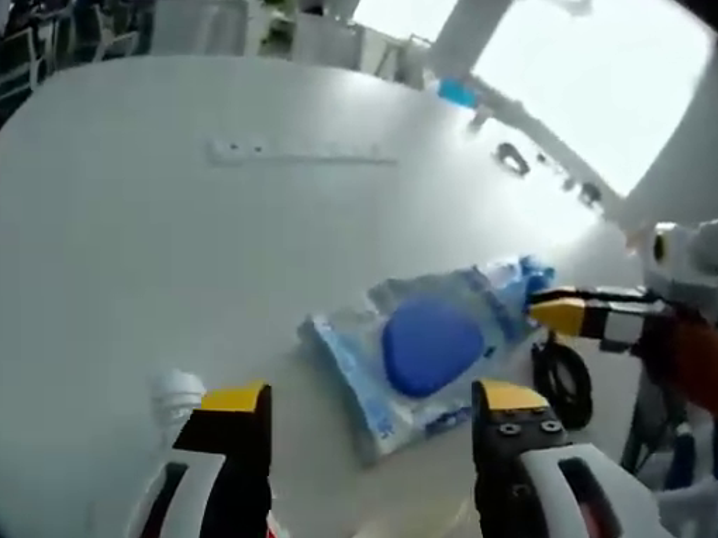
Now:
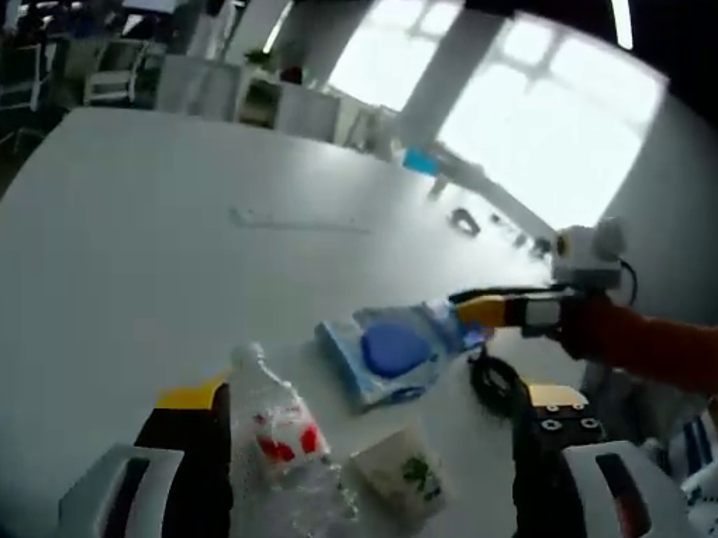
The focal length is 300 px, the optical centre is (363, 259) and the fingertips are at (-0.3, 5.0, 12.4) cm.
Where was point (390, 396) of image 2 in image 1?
[423, 432]
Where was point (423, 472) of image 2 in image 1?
out of view
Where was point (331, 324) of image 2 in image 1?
[332, 317]
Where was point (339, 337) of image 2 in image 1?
[345, 337]
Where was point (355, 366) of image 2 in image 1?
[366, 389]
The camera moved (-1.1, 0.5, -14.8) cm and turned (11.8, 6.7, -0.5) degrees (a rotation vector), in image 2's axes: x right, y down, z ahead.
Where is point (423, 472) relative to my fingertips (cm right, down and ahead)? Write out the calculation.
Match in image 1: out of view, so can't triangulate
Depth by eye: about 19.1 cm
Right of the camera: about 4.8 cm
Down from the camera: about 17.0 cm
From the fingertips = (right, down, depth) - fingertips = (4.8, 17.0, 19.1) - (-0.3, 5.0, 12.4) = (5.1, 12.0, 6.7) cm
Between the fingers? no
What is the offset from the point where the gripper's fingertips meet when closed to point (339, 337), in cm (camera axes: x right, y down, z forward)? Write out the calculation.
Match in image 1: (345, 337)
Lens distortion: small
Corrected for the turn = (345, 337) rotated by (-11.8, -6.7, 0.5) degrees = (305, 409)
Disparity in y = 409 - 337 = 72 px
Pixels from centre = 409 - 259 = 150 px
Depth = (focal length * move down - pixels from centre * move ahead) / disparity = (300 * 0.5 - 150 * (-14.8)) / 72 = (150 - (-2220)) / 72 = 2370 / 72 = 32.9 cm
Right of the camera: about -2.6 cm
Down from the camera: about 8.8 cm
From the fingertips = (right, down, depth) - fingertips = (-2.6, 8.8, 32.9) - (-0.3, 5.0, 12.4) = (-2.3, 3.8, 20.5) cm
Between the fingers? no
